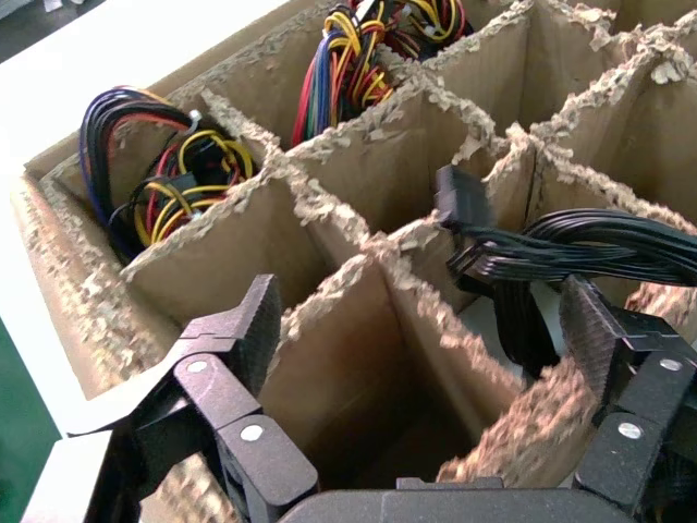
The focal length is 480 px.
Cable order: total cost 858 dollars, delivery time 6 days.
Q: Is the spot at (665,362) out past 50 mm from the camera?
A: yep
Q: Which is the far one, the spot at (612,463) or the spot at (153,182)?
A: The spot at (153,182) is further.
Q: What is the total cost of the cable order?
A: 858 dollars
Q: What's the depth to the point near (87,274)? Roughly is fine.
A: Maybe 212 mm.
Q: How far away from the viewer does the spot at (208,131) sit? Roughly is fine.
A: 273 mm from the camera.
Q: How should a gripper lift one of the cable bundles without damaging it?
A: Grip the bundle's middle gently
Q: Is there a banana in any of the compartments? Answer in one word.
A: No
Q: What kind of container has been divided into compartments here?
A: A cardboard box
